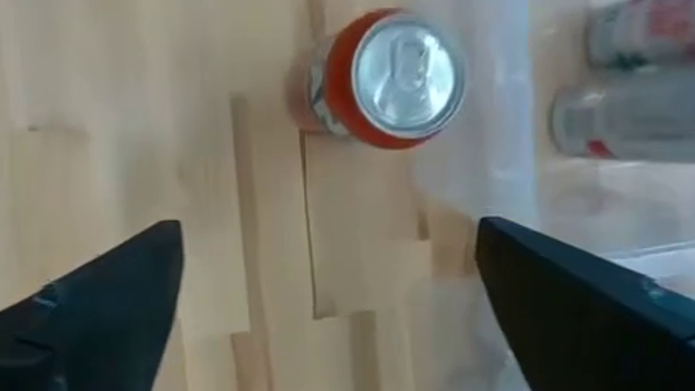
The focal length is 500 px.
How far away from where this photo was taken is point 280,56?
320mm

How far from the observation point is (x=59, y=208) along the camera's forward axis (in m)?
0.289

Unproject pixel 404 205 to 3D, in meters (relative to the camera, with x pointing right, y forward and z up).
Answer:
(0.038, 0.360, -0.006)

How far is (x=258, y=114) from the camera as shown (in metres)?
0.320

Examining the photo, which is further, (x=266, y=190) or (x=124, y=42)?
(x=266, y=190)

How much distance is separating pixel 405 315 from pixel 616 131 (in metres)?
0.183

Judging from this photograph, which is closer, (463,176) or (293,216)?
(293,216)

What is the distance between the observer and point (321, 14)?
32.5cm

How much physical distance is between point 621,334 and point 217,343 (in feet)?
0.967

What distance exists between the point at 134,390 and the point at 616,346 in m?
0.073

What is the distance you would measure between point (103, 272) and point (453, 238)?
12.60 inches

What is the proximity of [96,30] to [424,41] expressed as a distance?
0.644 feet

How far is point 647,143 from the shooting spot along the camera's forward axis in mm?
313

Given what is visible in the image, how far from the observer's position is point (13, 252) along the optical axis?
283 mm

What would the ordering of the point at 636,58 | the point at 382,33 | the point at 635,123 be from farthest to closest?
the point at 636,58
the point at 635,123
the point at 382,33

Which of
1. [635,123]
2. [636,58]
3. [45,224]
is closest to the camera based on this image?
[45,224]

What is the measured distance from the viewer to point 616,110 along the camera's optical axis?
33.2 cm

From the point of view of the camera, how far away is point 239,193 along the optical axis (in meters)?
0.322

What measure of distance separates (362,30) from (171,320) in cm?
15.8

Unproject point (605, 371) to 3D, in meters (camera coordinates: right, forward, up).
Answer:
(0.036, 0.077, -0.025)

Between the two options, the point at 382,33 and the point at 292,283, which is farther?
the point at 292,283

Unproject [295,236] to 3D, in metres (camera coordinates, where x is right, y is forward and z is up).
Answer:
(-0.036, 0.338, -0.027)

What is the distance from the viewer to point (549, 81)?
1.263 feet
